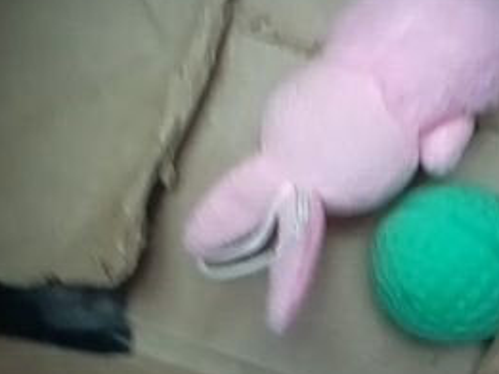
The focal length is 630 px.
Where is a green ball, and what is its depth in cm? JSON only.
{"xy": [454, 264], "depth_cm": 13.9}
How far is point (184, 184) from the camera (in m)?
0.176
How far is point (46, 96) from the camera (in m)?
0.178
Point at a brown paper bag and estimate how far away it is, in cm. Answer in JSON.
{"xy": [29, 39], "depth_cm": 17.8}
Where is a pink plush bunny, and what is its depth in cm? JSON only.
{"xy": [364, 119], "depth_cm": 13.7}
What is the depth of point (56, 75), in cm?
17.8
